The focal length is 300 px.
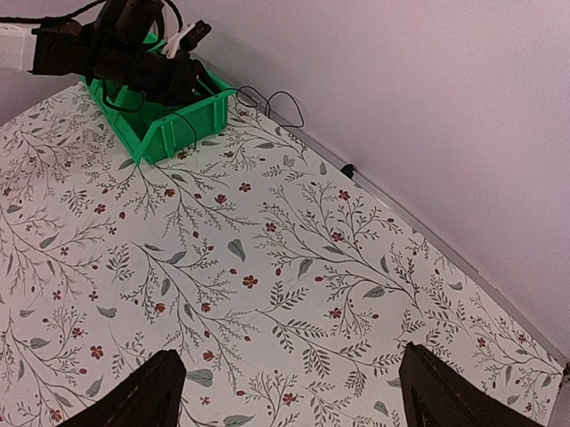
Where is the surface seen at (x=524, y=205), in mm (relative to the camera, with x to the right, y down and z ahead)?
(311, -7, 313)

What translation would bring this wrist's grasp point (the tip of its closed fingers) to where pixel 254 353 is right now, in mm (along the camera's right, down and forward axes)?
(-36, 101, 208)

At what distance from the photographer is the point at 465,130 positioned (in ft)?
1.076

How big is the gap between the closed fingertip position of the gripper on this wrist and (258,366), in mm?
232

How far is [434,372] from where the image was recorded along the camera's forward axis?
0.239 feet

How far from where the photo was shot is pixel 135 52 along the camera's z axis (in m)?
0.326

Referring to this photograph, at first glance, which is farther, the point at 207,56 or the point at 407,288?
the point at 207,56

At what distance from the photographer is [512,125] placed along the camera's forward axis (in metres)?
0.277

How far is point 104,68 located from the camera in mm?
308

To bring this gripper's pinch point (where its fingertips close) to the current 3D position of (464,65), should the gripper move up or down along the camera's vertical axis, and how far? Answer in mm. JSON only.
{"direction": "up", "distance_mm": 222}

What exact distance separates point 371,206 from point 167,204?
0.294 metres

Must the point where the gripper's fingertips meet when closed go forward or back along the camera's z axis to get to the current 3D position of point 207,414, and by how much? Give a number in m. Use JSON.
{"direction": "forward", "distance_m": 0.162}

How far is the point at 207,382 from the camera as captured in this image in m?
0.275

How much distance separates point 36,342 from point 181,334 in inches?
7.50

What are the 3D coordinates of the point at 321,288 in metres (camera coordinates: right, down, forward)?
(0.043, 0.093, 0.357)

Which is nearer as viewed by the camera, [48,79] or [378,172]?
[378,172]

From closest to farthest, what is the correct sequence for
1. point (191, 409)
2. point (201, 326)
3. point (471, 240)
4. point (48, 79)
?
point (191, 409)
point (201, 326)
point (471, 240)
point (48, 79)

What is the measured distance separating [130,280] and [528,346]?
57.7cm

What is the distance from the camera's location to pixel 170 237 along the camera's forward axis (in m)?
0.367

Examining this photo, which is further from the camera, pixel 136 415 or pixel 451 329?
pixel 451 329

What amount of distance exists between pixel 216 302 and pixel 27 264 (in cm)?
27.5

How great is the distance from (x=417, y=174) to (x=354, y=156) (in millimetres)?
116

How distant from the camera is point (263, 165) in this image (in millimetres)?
459

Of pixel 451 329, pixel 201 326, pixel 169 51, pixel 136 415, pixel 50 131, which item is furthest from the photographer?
pixel 50 131

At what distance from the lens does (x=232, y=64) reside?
57.3 cm

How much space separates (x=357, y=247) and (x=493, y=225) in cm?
20.5

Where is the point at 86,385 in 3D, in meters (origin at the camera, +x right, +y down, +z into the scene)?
(-0.217, 0.190, 0.243)
